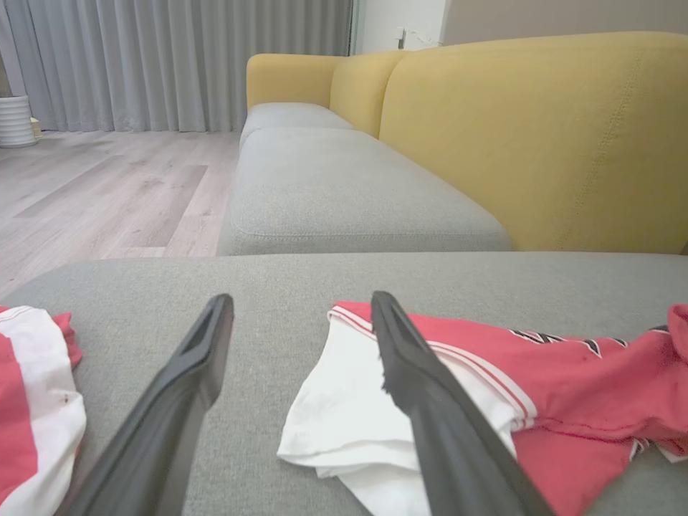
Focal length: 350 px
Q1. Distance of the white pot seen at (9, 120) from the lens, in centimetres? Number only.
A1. 236.2

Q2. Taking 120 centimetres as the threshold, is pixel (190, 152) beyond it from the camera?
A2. yes

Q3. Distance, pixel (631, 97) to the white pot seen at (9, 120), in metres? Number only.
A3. 3.587

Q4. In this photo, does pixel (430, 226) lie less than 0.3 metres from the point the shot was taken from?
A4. no

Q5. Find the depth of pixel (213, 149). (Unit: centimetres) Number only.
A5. 271.8

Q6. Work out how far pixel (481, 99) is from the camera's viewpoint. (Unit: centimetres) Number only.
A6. 89.9

